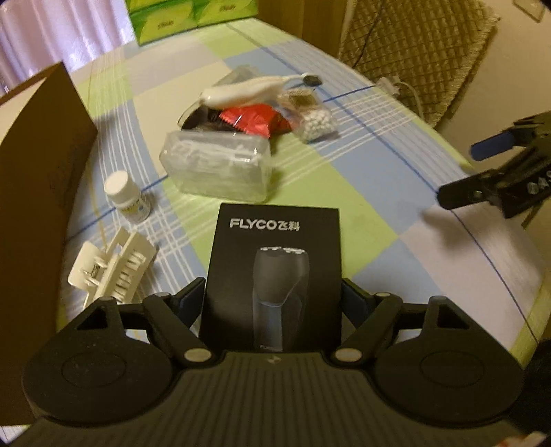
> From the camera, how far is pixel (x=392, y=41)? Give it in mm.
Roughly 567 millimeters
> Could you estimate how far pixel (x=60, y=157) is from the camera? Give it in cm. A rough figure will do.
Roughly 19 centimeters
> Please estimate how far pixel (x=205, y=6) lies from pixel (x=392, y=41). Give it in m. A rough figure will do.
Roughly 0.54 meters
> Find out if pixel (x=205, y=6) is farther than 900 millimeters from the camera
No
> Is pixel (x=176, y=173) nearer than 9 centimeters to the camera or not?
No
